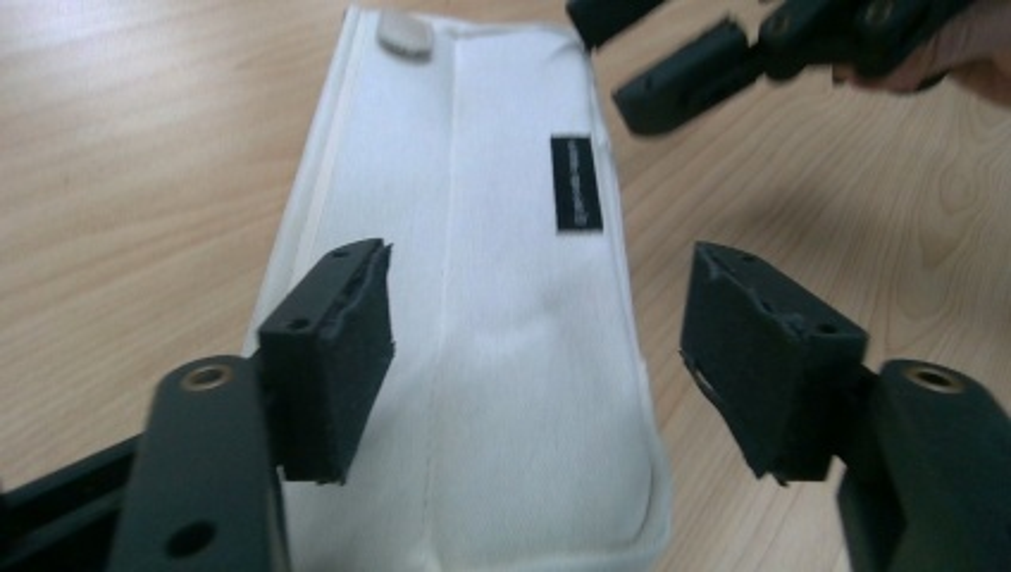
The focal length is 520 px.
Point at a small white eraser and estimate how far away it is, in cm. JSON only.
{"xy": [406, 34], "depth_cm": 18.9}
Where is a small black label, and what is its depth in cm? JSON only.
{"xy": [578, 201], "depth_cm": 15.0}
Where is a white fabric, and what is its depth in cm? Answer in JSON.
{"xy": [511, 480], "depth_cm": 11.0}
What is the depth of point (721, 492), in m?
0.169
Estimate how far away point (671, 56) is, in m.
0.153
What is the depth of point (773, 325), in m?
0.077
